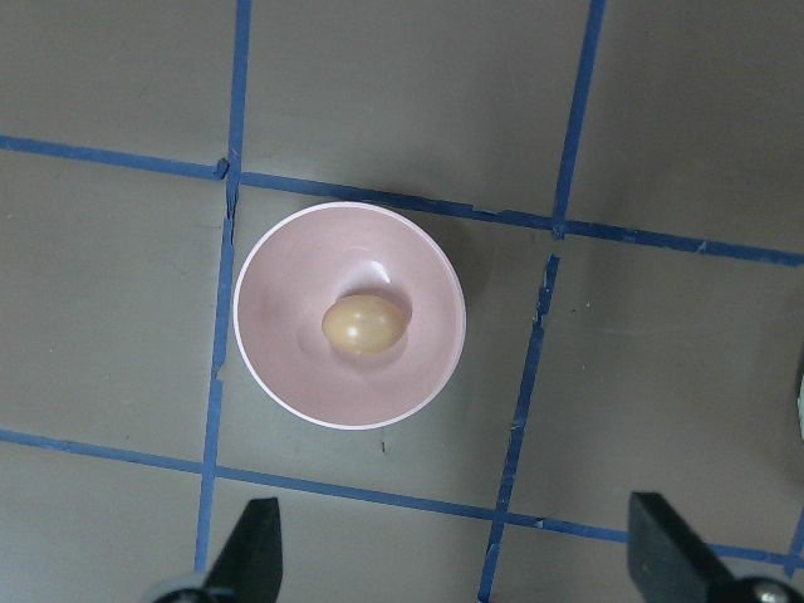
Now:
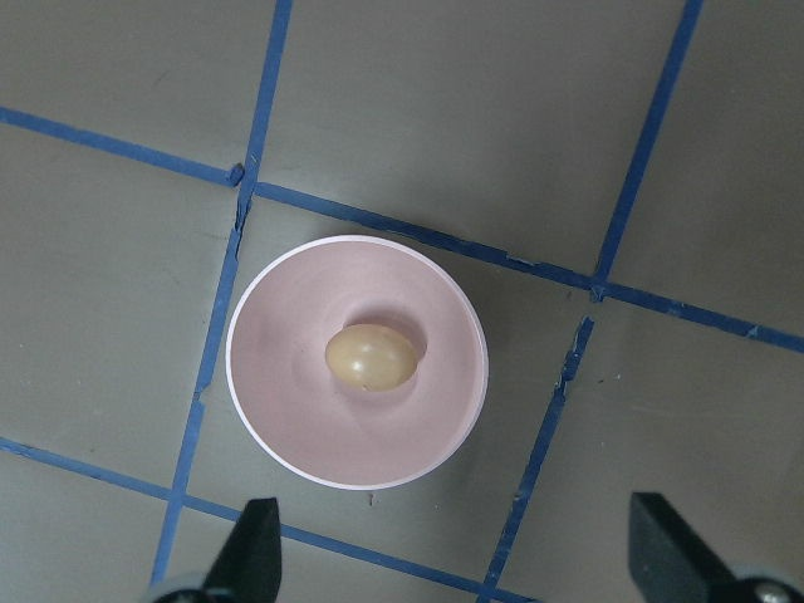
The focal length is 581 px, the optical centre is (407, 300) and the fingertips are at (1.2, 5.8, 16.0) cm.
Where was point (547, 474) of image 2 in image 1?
[537, 402]
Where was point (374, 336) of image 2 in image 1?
[365, 304]
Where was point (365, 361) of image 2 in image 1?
[359, 328]
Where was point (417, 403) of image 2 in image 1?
[409, 356]
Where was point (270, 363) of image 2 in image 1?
[276, 335]
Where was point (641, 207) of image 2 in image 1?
[585, 150]
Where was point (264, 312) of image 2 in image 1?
[262, 287]
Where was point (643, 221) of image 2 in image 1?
[589, 162]
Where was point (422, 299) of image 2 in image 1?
[402, 260]
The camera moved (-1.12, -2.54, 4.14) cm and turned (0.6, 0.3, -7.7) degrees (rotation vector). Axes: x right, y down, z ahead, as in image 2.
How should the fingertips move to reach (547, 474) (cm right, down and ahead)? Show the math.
Match in image 1: (537, 402)
Lens distortion: small
With the camera's turn undone = (537, 402) rotated by (-0.6, -0.3, 7.7) degrees = (519, 424)
Disparity in y = 424 − 474 = -50 px
Pixels from centre = 424 − 300 = 124 px
Depth = (focal length × move down − pixels from centre × move ahead) / disparity = (581 × (-2.54) − 124 × 4.14) / (-50) = (-1475.74 − 513.36) / (-50) = -1989.1 / (-50) = 39.8 cm
Right of the camera = (x − centre x) × depth / focal length = (547 − 407) × 39.8 / 581 = 9.6 cm
Down from the camera = (y − centre y) × depth / focal length = (474 − 300) × 39.8 / 581 = 11.9 cm
Offset = (right, down, depth) − fingertips = (9.6, 11.9, 39.8) − (1.2, 5.8, 16.0) = (8.4, 6.1, 23.8) cm
Between the fingers? no
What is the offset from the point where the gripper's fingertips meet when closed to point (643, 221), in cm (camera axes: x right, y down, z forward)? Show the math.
Match in image 1: (589, 162)
Lens distortion: small
With the camera's turn undone = (589, 162) rotated by (-0.6, -0.3, 7.7) degrees = (602, 194)
Disparity in x = 602 − 643 = -41 px
Pixels from centre = 602 − 407 = 195 px
Depth = (focal length × move right − pixels from centre × move ahead) / disparity = (581 × (-1.12) − 195 × 4.14) / (-41) = (-650.72 − 807.3) / (-41) = -1458.02 / (-41) = 35.6 cm
Right of the camera = (x − centre x) × depth / focal length = (643 − 407) × 35.6 / 581 = 14.5 cm
Down from the camera = (y − centre y) × depth / focal length = (221 − 300) × 35.6 / 581 = -4.8 cm
Offset = (right, down, depth) − fingertips = (14.5, -4.8, 35.6) − (1.2, 5.8, 16.0) = (13.3, -10.6, 19.6) cm
Between the fingers? no
